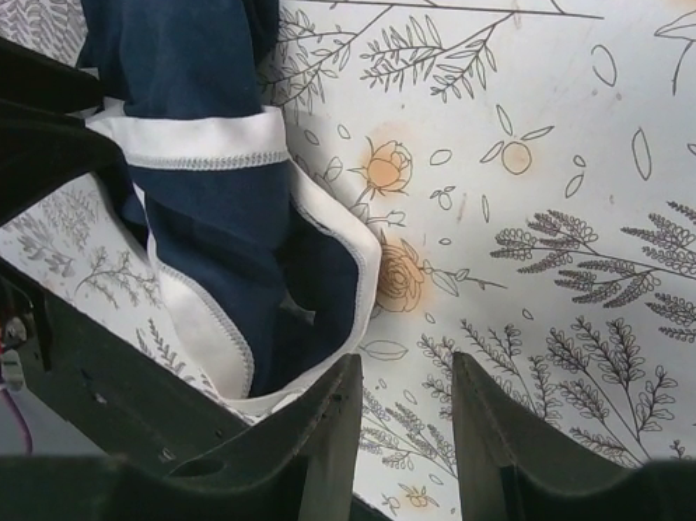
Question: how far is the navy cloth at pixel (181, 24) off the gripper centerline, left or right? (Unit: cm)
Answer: 7.1 centimetres to the left

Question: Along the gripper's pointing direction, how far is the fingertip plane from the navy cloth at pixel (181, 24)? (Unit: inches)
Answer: 3.7 inches

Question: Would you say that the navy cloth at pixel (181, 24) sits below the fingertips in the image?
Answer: no

